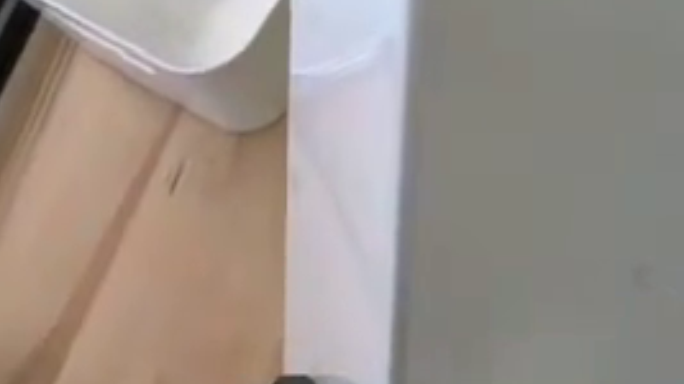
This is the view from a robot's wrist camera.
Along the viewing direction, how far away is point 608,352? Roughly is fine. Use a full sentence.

The range from the camera to point 608,352 is 17 centimetres.

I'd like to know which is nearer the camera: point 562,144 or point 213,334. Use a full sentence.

Of the two, point 562,144 and point 213,334, the one nearest the camera is point 562,144.

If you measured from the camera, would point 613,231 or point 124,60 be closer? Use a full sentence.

Of point 613,231 and point 124,60, nearest the camera position is point 613,231.

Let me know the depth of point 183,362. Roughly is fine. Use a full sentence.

The range from the camera to point 183,362 is 35 centimetres.

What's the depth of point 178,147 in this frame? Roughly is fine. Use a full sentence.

The camera sees point 178,147 at a depth of 39 centimetres.

